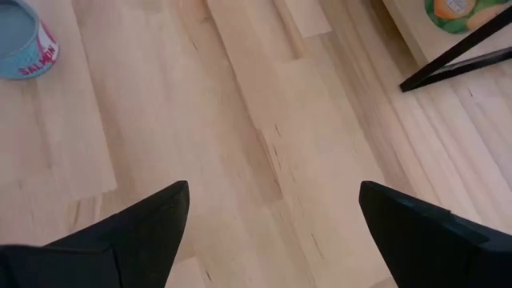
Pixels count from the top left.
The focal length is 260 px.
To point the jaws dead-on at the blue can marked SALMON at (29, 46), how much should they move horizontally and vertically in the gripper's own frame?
left by 20.6 cm / up by 5.8 cm
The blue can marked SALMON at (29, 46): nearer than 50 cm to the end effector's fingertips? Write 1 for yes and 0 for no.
1
